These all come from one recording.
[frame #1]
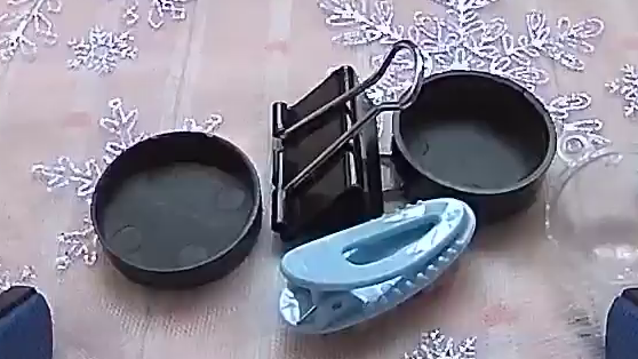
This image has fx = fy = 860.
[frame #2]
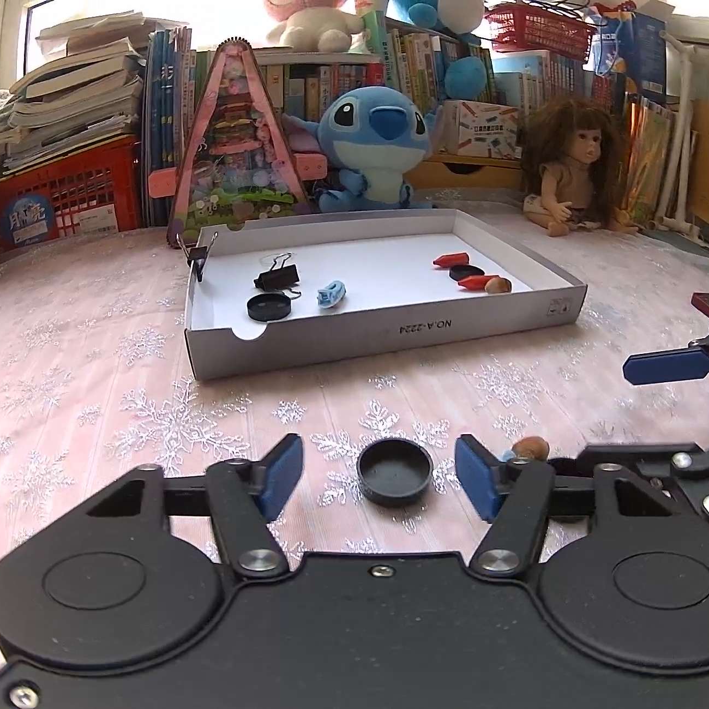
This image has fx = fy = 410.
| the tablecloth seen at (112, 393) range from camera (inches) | 8.3 |
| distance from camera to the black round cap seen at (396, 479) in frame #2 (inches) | 7.0 |
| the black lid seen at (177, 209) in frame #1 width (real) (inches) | 1.3 |
